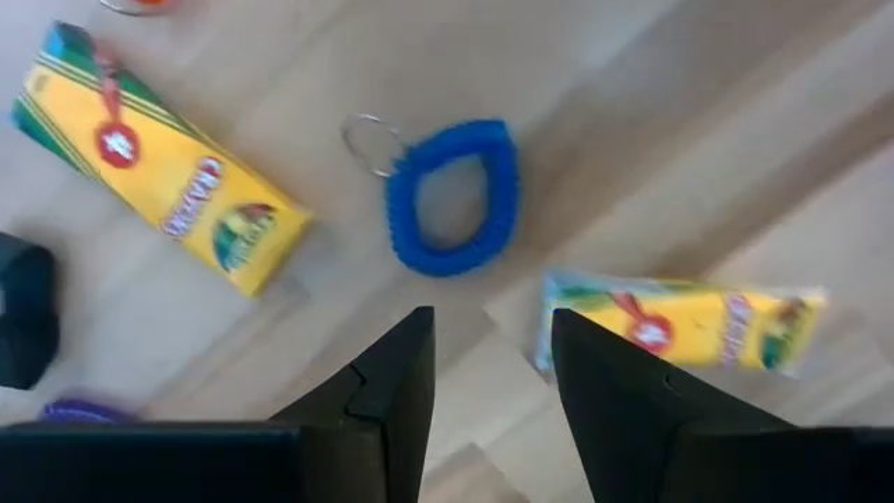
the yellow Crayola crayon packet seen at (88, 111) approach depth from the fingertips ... 5.5 centimeters
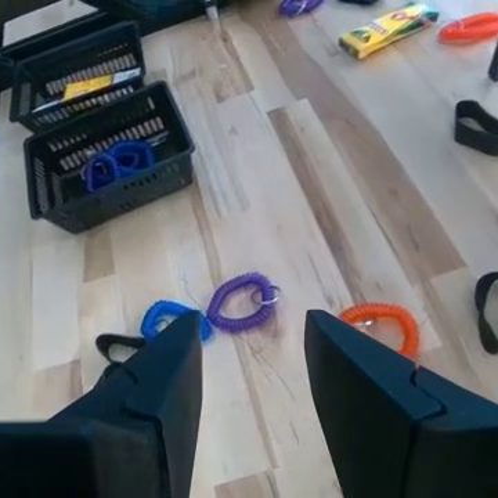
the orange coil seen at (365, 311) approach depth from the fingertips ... 19.4 centimeters
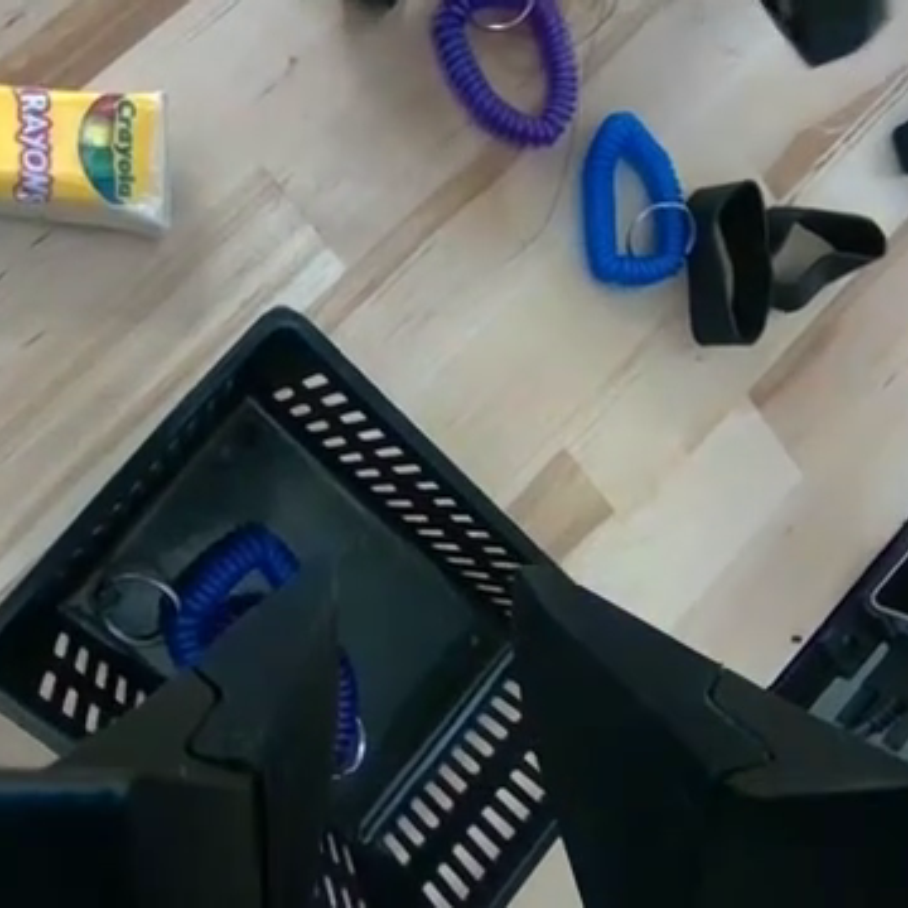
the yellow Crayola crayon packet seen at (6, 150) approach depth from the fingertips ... 11.9 centimeters
